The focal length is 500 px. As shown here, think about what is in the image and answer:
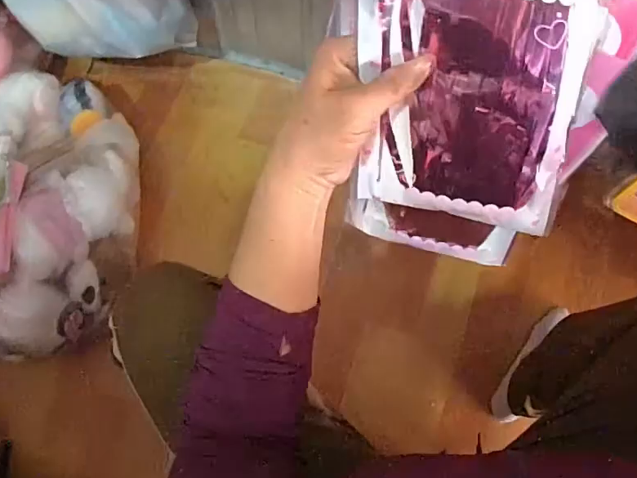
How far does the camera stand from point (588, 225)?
896 millimetres

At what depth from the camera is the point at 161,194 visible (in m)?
0.958

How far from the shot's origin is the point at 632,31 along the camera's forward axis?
1.231 ft

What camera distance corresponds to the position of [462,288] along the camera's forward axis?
0.837 meters

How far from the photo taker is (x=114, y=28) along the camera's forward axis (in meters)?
0.723

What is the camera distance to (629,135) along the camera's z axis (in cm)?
27.1

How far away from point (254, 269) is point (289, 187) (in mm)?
58

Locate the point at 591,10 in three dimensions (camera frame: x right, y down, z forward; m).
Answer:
(0.146, -0.129, 0.227)

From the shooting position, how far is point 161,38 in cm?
77.2

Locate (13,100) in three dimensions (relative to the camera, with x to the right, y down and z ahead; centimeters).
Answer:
(-54.6, -23.5, 73.9)

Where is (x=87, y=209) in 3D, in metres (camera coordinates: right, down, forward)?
(-0.364, -0.045, 0.724)

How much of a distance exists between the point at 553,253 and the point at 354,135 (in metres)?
0.716

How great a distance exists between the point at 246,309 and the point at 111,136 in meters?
0.608

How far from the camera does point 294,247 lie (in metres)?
0.325

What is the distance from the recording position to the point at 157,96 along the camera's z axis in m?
0.985

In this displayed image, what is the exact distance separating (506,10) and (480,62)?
0.036 metres

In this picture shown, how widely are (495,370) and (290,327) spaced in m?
0.563
